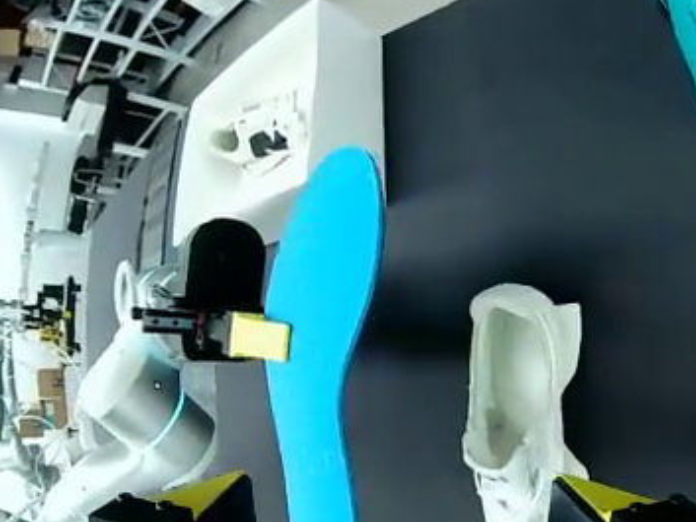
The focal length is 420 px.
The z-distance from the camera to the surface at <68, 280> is 305 cm.
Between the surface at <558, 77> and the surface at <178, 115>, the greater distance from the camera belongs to the surface at <178, 115>.
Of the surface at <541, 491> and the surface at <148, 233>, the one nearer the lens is the surface at <541, 491>.
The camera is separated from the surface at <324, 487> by 20 cm.
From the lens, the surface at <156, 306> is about 28 cm away.
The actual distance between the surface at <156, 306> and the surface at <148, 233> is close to 114 cm.
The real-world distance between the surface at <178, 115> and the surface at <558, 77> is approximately 369 cm.
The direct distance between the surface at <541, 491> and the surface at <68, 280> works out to 384 cm.
